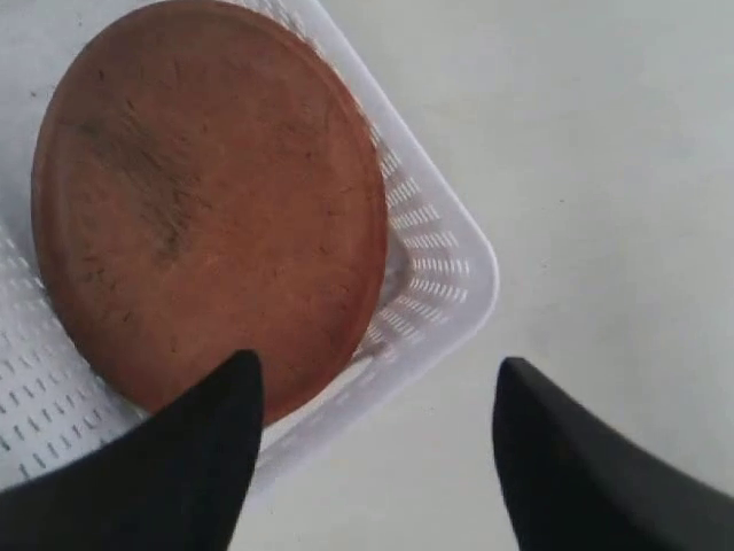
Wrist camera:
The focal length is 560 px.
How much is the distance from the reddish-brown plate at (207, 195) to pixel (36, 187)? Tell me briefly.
Best guess: 2.8 inches.
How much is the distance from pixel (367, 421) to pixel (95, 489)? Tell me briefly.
Best guess: 7.5 inches.
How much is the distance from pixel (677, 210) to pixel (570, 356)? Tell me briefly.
Best guess: 3.2 inches.
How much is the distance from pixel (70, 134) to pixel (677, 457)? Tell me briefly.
Best guess: 11.2 inches.
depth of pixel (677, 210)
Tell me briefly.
Depth: 10.1 inches.
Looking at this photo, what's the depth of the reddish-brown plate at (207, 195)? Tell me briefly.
It's 8.0 inches away.
